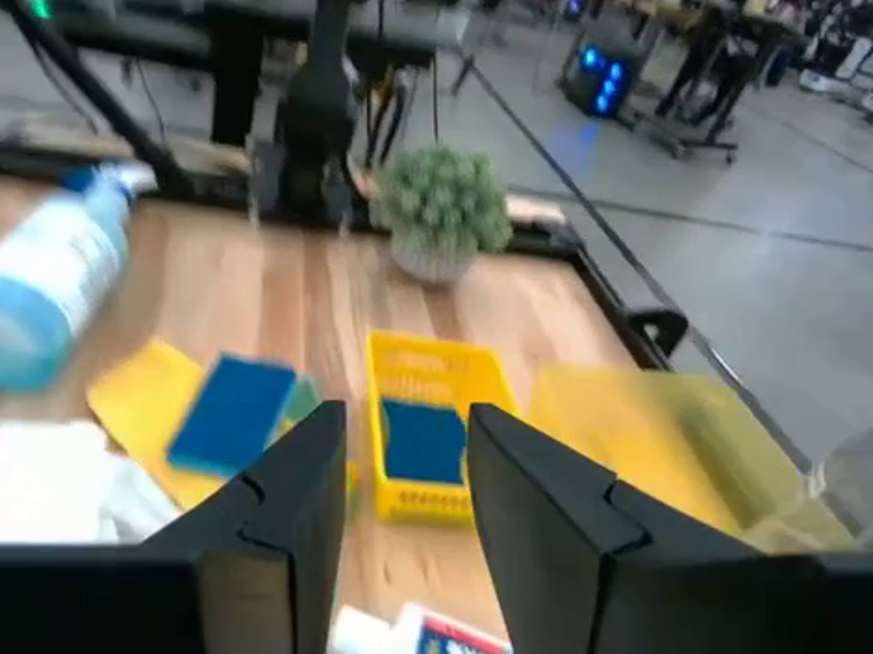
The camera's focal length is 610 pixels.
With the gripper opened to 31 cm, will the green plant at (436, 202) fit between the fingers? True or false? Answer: True.
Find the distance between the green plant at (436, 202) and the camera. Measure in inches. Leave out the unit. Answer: 23.5
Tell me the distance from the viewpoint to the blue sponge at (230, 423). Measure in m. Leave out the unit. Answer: 0.432
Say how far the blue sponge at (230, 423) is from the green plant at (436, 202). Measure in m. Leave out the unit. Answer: 0.304
